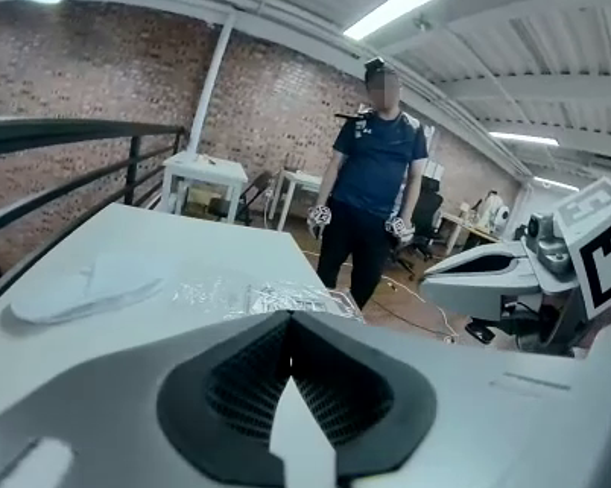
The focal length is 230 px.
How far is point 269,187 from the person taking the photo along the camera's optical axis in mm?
3098

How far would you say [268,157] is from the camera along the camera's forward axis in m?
2.889

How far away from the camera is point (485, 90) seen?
2.349 meters

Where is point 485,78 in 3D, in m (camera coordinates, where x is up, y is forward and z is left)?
(2.205, 2.288, -2.642)

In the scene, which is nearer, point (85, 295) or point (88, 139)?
point (85, 295)

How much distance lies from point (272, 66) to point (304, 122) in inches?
34.02

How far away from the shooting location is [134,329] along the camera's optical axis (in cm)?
28.4

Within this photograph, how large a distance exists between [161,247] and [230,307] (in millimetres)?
246

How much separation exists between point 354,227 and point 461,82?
3470 millimetres

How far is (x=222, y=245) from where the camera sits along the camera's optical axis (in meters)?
0.599

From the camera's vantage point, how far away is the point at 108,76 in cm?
171.8

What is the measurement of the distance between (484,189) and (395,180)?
5302 millimetres

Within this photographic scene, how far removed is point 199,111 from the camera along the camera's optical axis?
2225 mm

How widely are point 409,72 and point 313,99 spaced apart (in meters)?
1.402

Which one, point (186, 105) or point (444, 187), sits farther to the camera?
point (444, 187)

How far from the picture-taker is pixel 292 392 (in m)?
0.305

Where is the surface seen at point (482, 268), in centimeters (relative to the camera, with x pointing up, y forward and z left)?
(-3.0, 20.1, -17.3)

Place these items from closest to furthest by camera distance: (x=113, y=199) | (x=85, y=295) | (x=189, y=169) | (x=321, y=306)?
(x=85, y=295) → (x=321, y=306) → (x=113, y=199) → (x=189, y=169)

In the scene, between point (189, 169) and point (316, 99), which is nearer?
point (189, 169)

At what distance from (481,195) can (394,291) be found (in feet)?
14.297

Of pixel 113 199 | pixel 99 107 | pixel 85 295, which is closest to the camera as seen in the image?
pixel 85 295

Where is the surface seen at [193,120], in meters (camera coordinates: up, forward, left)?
(1.432, 2.282, 1.330)

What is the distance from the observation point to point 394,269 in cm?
277.7
